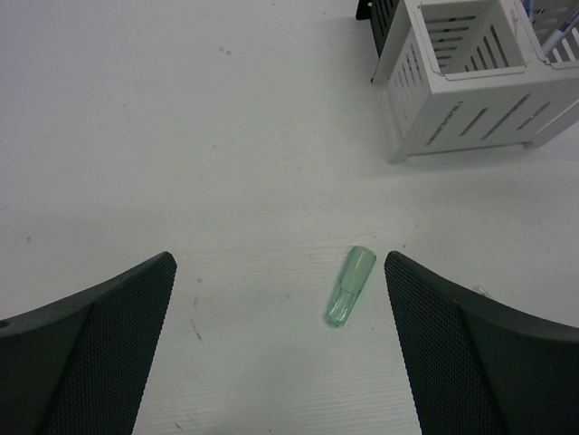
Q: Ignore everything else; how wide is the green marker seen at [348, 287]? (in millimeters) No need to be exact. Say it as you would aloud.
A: twenty-four millimetres
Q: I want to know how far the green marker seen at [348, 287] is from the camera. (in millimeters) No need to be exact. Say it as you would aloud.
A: three hundred fifty-three millimetres
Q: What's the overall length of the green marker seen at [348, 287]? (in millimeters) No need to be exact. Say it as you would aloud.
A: eighty-six millimetres
